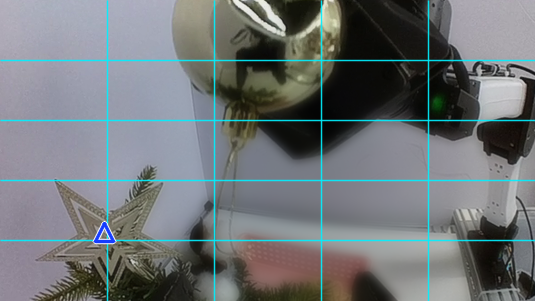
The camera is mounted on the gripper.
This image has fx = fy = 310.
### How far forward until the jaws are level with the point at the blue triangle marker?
About 5.1 centimeters.

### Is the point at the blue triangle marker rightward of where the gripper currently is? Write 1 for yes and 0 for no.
0

